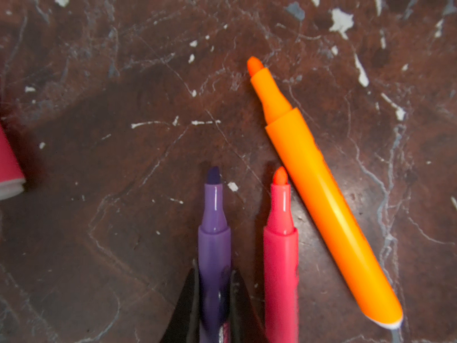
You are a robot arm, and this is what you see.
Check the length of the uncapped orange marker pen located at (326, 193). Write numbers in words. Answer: Five inches.
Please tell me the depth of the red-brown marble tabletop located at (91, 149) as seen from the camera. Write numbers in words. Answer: Four inches.
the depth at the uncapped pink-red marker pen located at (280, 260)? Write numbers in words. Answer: Three inches.
